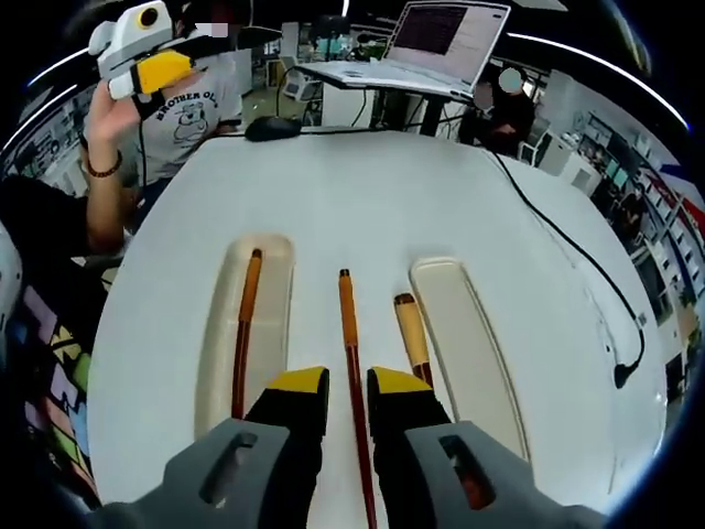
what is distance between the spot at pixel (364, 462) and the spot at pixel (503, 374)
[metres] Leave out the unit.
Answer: 0.121
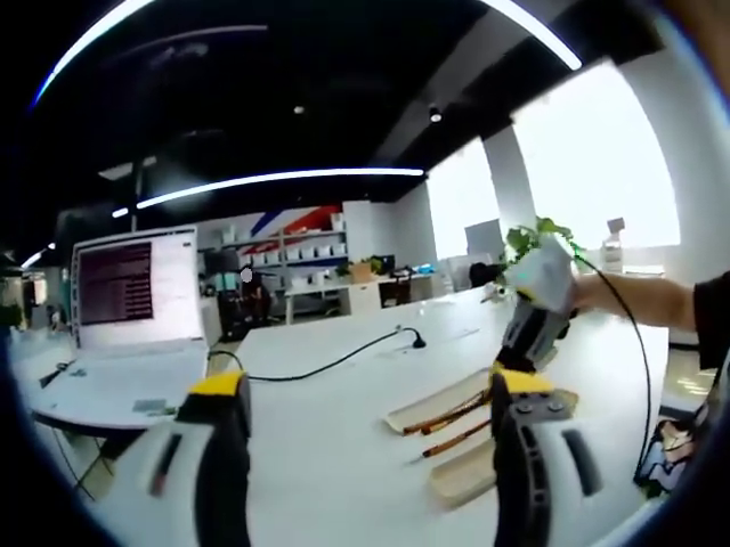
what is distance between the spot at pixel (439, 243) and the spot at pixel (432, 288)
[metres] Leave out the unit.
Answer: 1.321
